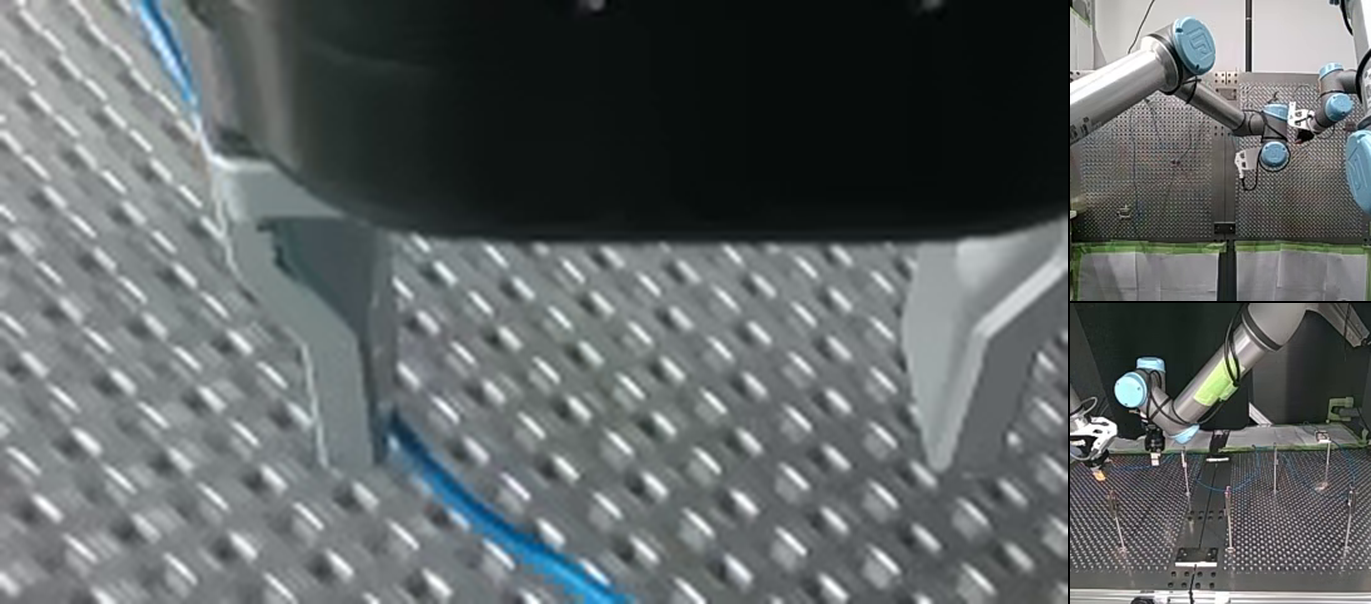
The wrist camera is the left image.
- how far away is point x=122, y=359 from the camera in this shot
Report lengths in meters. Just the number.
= 0.345
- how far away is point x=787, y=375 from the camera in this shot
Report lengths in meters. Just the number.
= 0.373
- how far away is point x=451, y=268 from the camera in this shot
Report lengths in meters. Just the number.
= 0.386
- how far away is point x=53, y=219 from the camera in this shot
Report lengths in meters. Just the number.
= 0.382
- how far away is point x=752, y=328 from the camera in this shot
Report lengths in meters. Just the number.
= 0.383
